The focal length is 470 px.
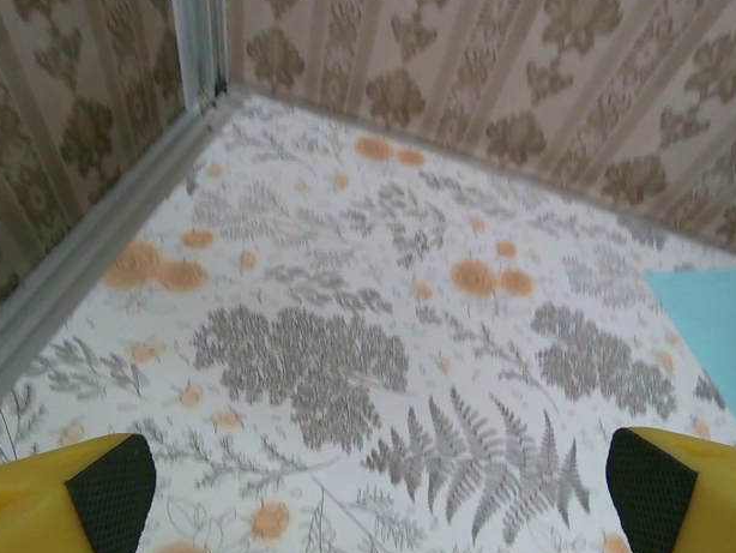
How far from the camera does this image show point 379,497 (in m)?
0.29

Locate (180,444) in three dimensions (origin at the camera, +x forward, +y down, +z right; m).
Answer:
(0.286, 0.104, -0.116)

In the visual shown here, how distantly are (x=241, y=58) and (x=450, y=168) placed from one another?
0.876 ft

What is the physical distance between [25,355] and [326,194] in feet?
0.87

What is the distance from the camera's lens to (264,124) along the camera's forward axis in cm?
48.7

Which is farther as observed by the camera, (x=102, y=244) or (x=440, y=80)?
(x=440, y=80)

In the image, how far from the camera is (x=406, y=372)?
34.6 cm

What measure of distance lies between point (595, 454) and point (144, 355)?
0.33 meters

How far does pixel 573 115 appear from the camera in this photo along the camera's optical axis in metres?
0.48

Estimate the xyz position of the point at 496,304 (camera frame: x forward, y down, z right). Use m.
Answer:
(0.401, 0.024, 0.111)

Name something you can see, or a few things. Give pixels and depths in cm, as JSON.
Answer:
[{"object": "sheet", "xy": [716, 334], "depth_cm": 43.1}]

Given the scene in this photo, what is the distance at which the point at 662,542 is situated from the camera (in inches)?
3.02

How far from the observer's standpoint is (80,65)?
14.61 inches

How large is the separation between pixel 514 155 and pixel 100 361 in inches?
17.90

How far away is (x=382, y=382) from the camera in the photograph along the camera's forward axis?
0.34m

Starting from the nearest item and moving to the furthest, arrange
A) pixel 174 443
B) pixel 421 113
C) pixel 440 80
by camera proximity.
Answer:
pixel 174 443, pixel 440 80, pixel 421 113

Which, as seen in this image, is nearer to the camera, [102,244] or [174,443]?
[174,443]

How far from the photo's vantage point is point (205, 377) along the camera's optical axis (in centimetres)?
31.5
